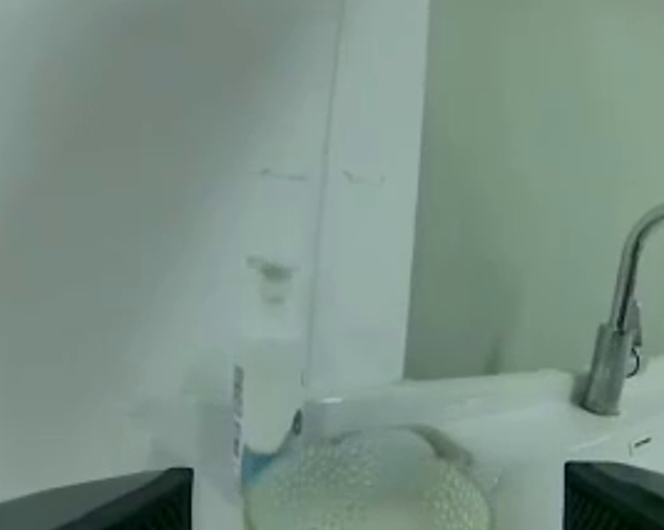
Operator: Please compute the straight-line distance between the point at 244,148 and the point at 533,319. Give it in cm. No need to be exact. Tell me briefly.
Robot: Going straight from the point at 244,148 to the point at 533,319 covers 51 cm.
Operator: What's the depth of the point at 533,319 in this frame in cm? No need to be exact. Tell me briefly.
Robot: The depth of the point at 533,319 is 56 cm.
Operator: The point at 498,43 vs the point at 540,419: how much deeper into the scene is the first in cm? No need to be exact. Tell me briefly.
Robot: The front-to-back separation from the point at 540,419 back to the point at 498,43 is 19 cm.
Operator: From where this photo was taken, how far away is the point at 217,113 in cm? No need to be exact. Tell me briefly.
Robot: The point at 217,113 appears at a camera distance of 31 cm.
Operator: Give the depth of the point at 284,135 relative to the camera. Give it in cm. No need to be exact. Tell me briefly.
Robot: The camera is separated from the point at 284,135 by 33 cm.
